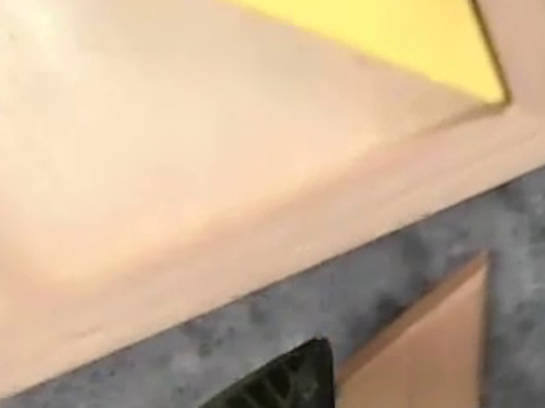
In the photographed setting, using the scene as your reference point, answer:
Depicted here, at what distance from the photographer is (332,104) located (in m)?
0.117

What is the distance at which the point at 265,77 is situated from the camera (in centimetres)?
11.7

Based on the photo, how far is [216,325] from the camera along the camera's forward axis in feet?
0.430

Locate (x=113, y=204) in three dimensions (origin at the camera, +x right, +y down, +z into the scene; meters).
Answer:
(-0.024, 0.000, 0.125)

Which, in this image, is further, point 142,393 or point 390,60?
point 142,393

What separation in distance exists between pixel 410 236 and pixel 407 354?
0.019 metres

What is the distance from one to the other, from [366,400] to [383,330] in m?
0.012

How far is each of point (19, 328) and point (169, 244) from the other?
1.09 inches

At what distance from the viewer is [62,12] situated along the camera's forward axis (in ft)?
0.382

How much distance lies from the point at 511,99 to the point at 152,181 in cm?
5.6

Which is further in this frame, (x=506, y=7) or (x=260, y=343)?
(x=260, y=343)

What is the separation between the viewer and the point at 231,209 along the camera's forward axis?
12.4 cm

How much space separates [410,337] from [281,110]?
1.63 inches

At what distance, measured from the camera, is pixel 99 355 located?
0.128 meters

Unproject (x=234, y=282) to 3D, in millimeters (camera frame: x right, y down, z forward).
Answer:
(-6, 12, 119)

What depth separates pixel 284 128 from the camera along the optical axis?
11.9 cm

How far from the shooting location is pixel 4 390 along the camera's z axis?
0.432ft

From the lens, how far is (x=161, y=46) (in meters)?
0.117

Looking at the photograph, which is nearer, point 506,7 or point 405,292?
point 506,7

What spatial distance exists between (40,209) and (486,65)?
7.1 cm

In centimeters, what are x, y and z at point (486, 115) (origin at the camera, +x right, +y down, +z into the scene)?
(3.1, -1.3, 10.9)
